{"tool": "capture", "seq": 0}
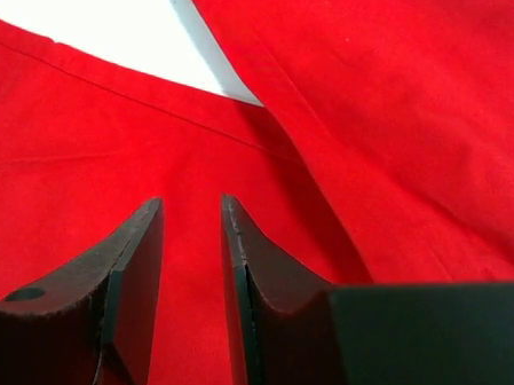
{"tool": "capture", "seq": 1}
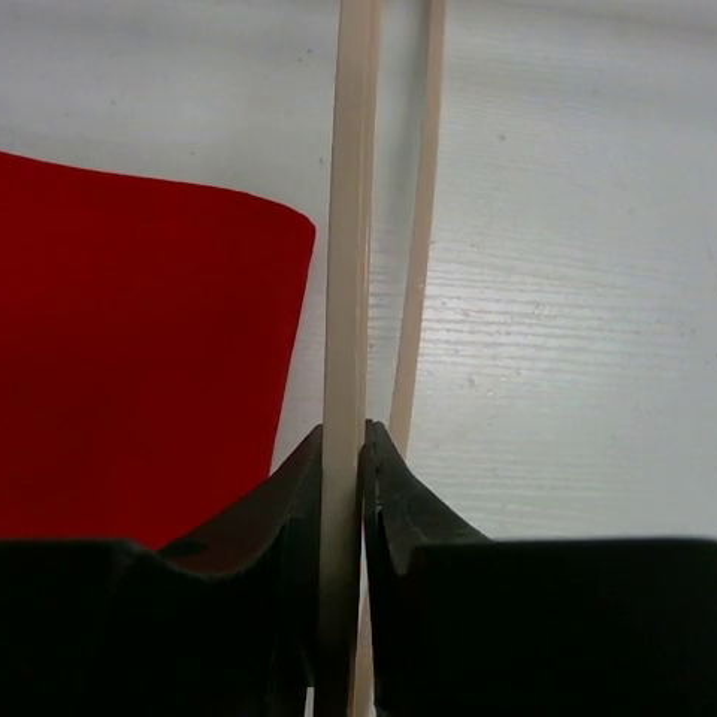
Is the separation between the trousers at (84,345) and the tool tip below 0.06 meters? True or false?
False
